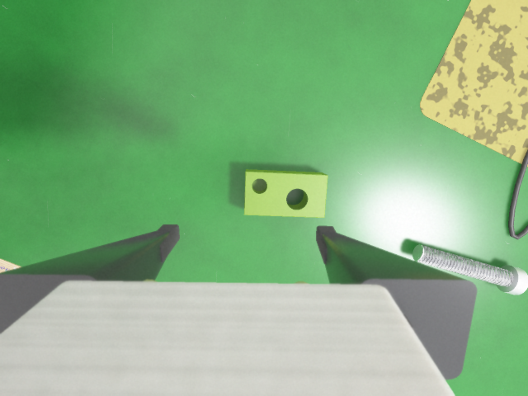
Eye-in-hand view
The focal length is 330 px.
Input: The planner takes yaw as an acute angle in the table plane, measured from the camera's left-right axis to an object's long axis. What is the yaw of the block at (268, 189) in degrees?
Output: Approx. 3°
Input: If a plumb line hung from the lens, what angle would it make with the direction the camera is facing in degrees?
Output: Approx. 10°
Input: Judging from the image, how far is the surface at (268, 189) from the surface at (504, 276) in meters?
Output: Approx. 0.22 m
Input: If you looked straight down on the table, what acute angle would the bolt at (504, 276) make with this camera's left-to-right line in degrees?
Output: Approx. 17°
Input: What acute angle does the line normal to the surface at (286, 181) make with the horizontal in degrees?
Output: Approx. 90°
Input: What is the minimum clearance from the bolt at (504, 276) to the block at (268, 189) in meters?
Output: Approx. 0.09 m
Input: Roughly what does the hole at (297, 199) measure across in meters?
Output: Approx. 0.02 m
